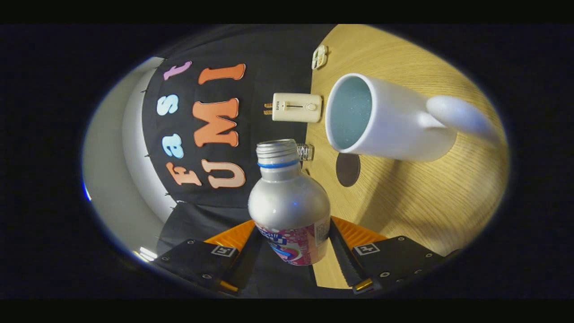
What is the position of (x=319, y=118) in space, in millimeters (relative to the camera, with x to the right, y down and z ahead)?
(94, -185, 449)

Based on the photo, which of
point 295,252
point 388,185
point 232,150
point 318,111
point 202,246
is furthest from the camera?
point 232,150

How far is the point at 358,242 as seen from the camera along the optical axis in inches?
3.35

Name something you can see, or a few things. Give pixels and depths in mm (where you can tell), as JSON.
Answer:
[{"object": "dark round coaster", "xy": [348, 170]}, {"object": "wooden table", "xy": [416, 202]}, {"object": "silver bottle", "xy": [289, 202], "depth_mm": 94}, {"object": "white mug", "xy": [394, 126]}]

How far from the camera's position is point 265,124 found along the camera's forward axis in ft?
2.439

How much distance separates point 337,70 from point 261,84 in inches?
19.18

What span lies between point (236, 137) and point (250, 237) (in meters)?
0.764

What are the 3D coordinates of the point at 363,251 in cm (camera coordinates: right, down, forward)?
(4.4, 5.7, 6.6)

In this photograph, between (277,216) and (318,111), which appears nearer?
(277,216)

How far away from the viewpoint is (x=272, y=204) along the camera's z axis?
0.312ft

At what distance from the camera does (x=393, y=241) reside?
6.7cm

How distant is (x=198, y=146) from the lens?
0.779 meters

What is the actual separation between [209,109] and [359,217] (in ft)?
2.793

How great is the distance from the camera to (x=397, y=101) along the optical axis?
0.060 metres

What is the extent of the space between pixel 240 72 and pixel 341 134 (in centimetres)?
74.1

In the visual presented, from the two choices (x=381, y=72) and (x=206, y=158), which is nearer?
(x=381, y=72)

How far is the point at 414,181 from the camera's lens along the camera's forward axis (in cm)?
10.7

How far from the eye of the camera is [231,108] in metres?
0.677
